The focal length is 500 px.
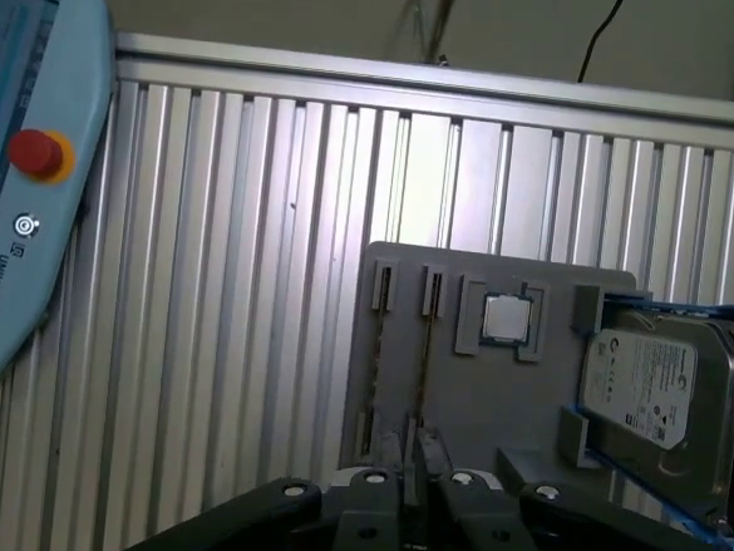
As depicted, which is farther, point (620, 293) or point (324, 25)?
point (324, 25)

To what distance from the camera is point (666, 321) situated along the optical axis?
0.901ft

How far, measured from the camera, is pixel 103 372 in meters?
0.37

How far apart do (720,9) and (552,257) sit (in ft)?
3.52

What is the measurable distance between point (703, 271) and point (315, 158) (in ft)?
1.02

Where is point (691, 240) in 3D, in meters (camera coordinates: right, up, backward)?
(0.251, 0.027, -0.377)

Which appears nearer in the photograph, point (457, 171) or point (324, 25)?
point (457, 171)

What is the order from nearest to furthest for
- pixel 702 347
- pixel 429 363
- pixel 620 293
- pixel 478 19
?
pixel 702 347, pixel 620 293, pixel 429 363, pixel 478 19

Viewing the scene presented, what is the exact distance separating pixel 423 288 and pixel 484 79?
0.16m

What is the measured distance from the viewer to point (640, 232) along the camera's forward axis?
14.82 inches

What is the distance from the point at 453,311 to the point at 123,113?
0.29m

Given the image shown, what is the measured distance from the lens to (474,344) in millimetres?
357

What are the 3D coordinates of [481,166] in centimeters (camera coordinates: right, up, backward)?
(8.6, 8.2, -37.5)

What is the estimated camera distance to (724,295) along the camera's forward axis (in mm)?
377

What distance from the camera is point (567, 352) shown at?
0.37m

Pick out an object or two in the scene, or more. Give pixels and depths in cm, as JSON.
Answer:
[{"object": "teach pendant", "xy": [21, 170], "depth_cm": 32.2}, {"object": "ram", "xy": [425, 365], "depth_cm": 36.0}, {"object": "grey holder", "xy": [472, 394], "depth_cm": 36.7}, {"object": "small square chip", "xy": [508, 319], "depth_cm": 35.6}, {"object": "ribbed metal table", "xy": [221, 296], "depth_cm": 37.4}]

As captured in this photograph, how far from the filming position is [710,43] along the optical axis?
41.45 inches

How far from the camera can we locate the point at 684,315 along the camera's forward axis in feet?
0.86
